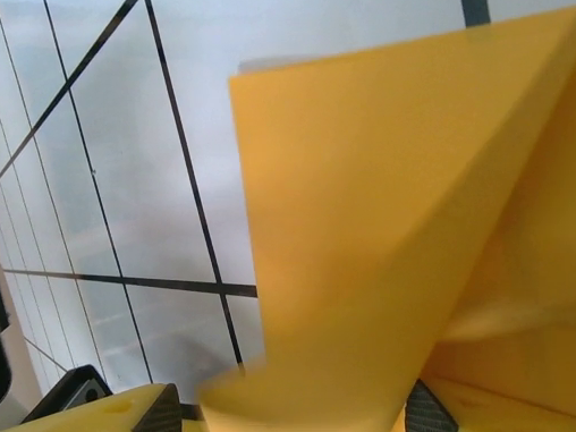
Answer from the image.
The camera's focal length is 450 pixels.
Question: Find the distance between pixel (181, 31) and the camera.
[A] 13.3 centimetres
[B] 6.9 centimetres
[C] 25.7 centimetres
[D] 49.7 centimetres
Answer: A

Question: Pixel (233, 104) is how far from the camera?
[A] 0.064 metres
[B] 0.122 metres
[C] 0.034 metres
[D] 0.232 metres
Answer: B

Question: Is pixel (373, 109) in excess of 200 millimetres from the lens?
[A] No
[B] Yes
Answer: A

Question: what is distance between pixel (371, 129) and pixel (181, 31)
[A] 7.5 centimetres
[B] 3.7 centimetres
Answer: A

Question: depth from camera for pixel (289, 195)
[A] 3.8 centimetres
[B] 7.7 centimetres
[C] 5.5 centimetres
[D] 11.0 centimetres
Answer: D

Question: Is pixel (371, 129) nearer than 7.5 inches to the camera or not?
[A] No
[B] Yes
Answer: B

